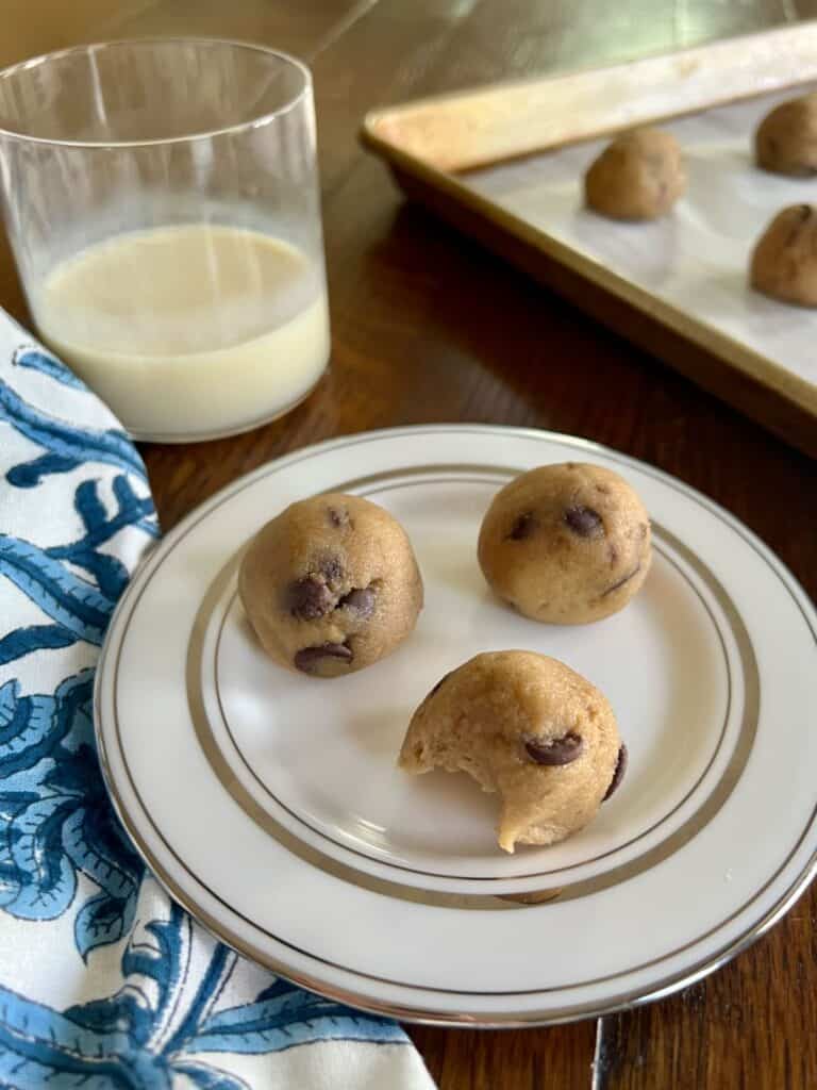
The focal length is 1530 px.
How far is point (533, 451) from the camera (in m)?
0.37
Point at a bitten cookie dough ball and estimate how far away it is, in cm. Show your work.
Position in the image: (522, 742)
Edges: (428, 694), (614, 790)
Span in pixels = sqrt((614 - 428)^2 + (790 - 694)^2) = 209 px
Actual span: about 3.9 cm
Distance = focal length * actual span / span in pixels = 1530 * 3.9 / 209 = 28.6 cm
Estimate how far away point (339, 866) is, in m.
0.28
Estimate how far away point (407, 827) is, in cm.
29.1
